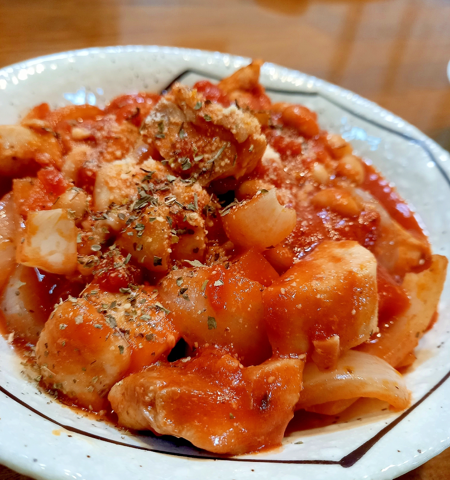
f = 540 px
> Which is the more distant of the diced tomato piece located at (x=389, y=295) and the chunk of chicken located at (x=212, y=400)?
the diced tomato piece
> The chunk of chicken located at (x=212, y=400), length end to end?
4.7 centimetres
